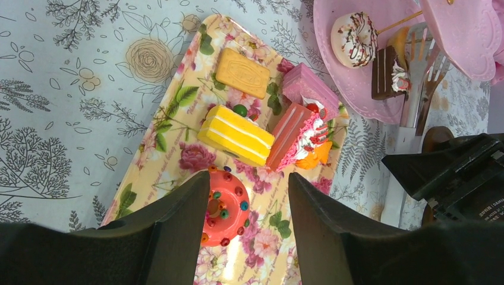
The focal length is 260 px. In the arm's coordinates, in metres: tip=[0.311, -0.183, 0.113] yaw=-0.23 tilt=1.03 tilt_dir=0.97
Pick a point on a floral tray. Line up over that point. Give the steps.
Floral tray: pixel (258, 259)
Going straight down, the gripper lands at: (193, 170)
Gap right in the image ≈ 0.070 m
Gap up in the image ≈ -0.096 m
Image right, in the arm's axes = (cos(yaw), sin(yaw)) = (cos(-0.23), sin(-0.23)) = (0.974, -0.228)
Image up, in the arm's axes = (-sin(yaw), cos(yaw)) = (0.228, 0.974)
Move = gap right * image right + gap up * image up = 0.070 * (0.974, -0.228) + (-0.096) * (0.228, 0.974) = (0.046, -0.109) m
Target = tip + move = (0.311, -0.183) + (0.046, -0.109) = (0.357, -0.292) m
Distance to move = sqrt(0.046^2 + (-0.109)^2) = 0.118 m
Lined up before moving (within 0.02 m)? 0.118 >= 0.02, so no
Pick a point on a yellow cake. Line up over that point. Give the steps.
Yellow cake: pixel (228, 133)
Going straight down, the gripper lands at: (193, 170)
Gap right in the image ≈ 0.020 m
Gap up in the image ≈ 0.032 m
Image right, in the arm's axes = (cos(yaw), sin(yaw)) = (cos(-0.23), sin(-0.23)) = (0.974, -0.228)
Image up, in the arm's axes = (-sin(yaw), cos(yaw)) = (0.228, 0.974)
Move = gap right * image right + gap up * image up = 0.020 * (0.974, -0.228) + 0.032 * (0.228, 0.974) = (0.027, 0.027) m
Target = tip + move = (0.311, -0.183) + (0.027, 0.027) = (0.338, -0.156) m
Distance to move = sqrt(0.027^2 + 0.027^2) = 0.038 m
Lined up before moving (within 0.02 m)? 0.038 >= 0.02, so no
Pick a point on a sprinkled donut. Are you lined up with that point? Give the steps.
Sprinkled donut: pixel (354, 35)
Going straight down, the gripper lands at: (193, 170)
Gap right in the image ≈ 0.183 m
Gap up in the image ≈ 0.160 m
Image right, in the arm's axes = (cos(yaw), sin(yaw)) = (cos(-0.23), sin(-0.23)) = (0.974, -0.228)
Image up, in the arm's axes = (-sin(yaw), cos(yaw)) = (0.228, 0.974)
Move = gap right * image right + gap up * image up = 0.183 * (0.974, -0.228) + 0.160 * (0.228, 0.974) = (0.215, 0.114) m
Target = tip + move = (0.311, -0.183) + (0.215, 0.114) = (0.526, -0.069) m
Distance to move = sqrt(0.215^2 + 0.114^2) = 0.243 m
Lined up (within 0.02 m)? 0.243 >= 0.02, so no
